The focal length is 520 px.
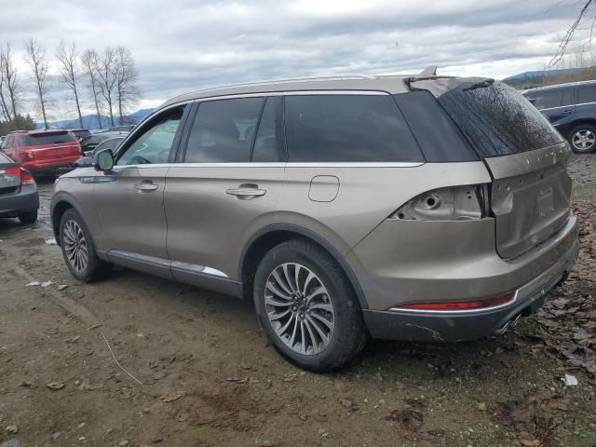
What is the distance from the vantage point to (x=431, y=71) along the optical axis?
330 cm

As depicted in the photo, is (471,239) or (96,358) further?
(96,358)

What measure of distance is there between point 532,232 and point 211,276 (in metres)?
2.19

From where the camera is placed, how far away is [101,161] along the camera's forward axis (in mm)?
4750

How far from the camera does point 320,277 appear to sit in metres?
3.13

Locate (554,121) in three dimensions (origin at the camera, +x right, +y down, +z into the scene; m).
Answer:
(6.58, -2.61, 13.37)

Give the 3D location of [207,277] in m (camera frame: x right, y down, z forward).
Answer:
(-0.68, 0.41, 3.90)

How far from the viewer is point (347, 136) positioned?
3109 mm

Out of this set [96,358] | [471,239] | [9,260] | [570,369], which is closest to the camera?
[471,239]

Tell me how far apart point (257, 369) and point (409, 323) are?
1169 millimetres

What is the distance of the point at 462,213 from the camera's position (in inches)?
104

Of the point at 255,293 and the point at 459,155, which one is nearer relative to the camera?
the point at 459,155

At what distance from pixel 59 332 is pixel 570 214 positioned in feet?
13.3

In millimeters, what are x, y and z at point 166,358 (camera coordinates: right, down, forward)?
(-943, 963, 3732)

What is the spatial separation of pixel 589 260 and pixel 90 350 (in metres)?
4.51

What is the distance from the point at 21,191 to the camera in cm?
886

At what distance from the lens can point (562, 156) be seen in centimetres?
334

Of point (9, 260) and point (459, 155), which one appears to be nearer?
point (459, 155)

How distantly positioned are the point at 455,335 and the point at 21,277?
5.13 metres

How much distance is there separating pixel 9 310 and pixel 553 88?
1356 cm

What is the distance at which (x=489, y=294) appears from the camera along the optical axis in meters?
2.68

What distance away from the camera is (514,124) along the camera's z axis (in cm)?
310

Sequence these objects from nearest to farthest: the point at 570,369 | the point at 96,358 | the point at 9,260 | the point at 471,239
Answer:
the point at 471,239
the point at 570,369
the point at 96,358
the point at 9,260
